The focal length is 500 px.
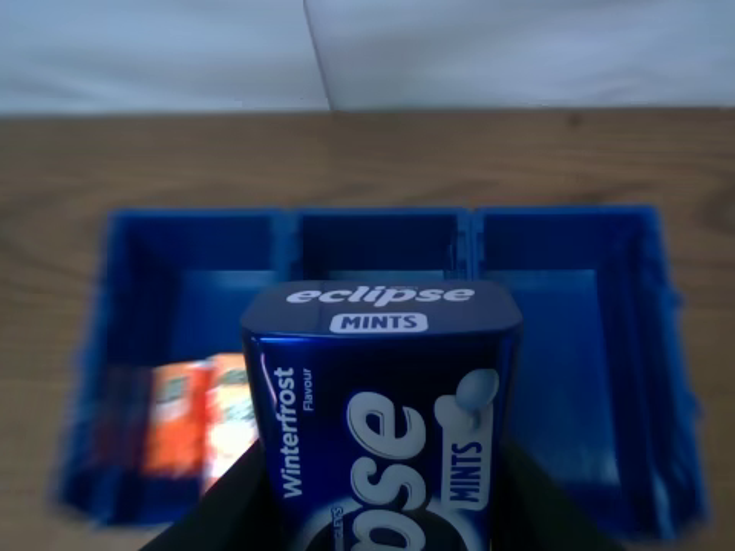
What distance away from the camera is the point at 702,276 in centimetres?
32.9

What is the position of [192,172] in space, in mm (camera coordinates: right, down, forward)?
(-133, -79, 391)

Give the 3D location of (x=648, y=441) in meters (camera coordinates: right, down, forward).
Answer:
(0.148, 0.088, 0.254)

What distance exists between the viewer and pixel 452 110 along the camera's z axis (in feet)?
1.296

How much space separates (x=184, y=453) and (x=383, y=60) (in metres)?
0.285

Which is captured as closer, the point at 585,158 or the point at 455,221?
the point at 455,221

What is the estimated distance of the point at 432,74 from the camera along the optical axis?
14.25 inches

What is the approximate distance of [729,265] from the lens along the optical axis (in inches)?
12.97

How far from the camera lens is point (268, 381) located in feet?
0.205

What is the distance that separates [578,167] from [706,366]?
0.163 m

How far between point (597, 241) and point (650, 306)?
0.055 meters

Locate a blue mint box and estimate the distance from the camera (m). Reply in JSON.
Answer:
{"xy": [377, 400], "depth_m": 0.062}

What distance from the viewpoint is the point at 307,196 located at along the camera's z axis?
1.237 feet

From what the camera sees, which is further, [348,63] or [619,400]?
[348,63]

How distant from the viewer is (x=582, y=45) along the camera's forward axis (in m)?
0.331

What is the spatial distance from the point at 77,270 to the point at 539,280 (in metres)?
0.326

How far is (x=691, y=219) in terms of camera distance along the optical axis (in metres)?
0.343

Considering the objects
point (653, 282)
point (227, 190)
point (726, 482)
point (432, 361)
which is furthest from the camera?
point (227, 190)
